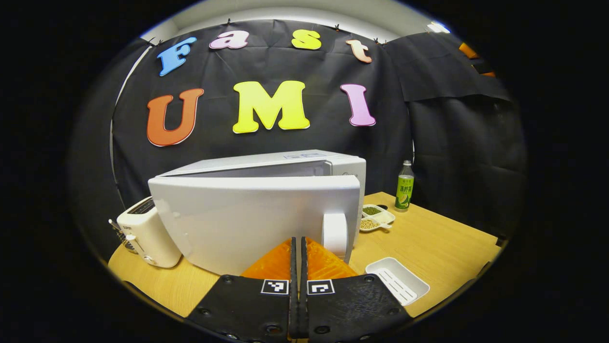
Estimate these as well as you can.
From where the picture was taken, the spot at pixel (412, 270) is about 19.2 cm away.
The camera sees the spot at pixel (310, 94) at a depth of 66.6 cm.
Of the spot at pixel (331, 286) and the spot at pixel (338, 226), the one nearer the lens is the spot at pixel (331, 286).
